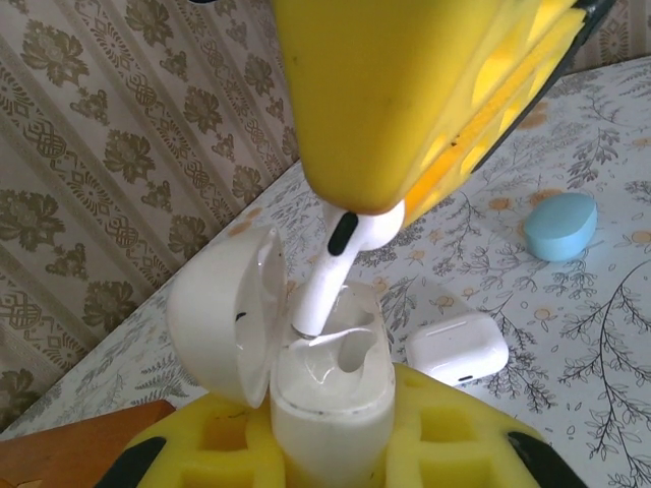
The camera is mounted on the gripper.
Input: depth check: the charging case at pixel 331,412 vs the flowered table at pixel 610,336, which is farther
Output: The flowered table.
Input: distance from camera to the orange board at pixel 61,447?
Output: Approx. 31.8 centimetres.
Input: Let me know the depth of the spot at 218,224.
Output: Approx. 62.7 centimetres.
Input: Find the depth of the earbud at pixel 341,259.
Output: Approx. 6.5 centimetres.
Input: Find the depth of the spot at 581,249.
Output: Approx. 27.7 centimetres.
